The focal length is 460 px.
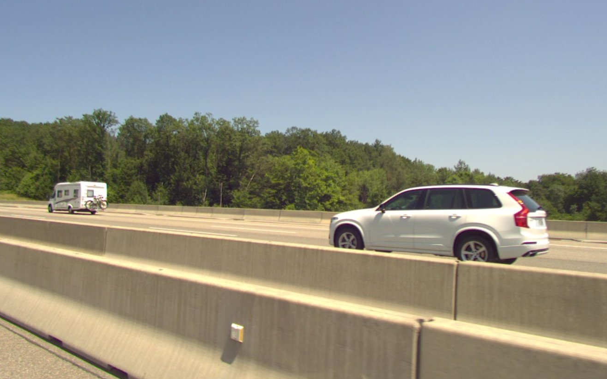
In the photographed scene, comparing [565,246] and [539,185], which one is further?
[539,185]

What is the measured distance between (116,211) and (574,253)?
108 ft

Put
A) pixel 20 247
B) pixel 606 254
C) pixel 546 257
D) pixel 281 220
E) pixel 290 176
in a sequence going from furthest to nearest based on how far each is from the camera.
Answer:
pixel 290 176 → pixel 281 220 → pixel 20 247 → pixel 546 257 → pixel 606 254

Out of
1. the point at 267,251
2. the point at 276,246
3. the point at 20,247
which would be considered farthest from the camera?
the point at 276,246

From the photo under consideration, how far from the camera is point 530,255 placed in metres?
8.67

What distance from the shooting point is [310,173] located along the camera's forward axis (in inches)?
2734

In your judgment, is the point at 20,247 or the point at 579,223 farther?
the point at 20,247

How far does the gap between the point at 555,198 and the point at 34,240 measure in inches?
405

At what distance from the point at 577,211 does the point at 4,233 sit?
39.8 feet

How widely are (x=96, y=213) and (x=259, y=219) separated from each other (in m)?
13.4

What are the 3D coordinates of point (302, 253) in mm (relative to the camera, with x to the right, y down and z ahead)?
(-52, 1592, 11892)

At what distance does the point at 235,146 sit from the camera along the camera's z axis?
260ft

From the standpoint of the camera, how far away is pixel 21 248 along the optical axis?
9622mm

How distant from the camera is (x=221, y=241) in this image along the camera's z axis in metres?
15.3

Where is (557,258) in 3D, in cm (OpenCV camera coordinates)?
(446, 118, 840)

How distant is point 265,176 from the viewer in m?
77.0

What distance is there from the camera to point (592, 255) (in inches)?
319

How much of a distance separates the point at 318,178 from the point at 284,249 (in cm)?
6465

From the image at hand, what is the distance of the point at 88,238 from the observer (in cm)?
799

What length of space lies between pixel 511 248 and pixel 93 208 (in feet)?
106

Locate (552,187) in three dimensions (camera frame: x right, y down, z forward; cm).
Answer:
(458, -5, 878)

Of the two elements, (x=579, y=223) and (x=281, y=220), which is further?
(x=281, y=220)

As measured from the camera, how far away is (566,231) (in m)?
8.34
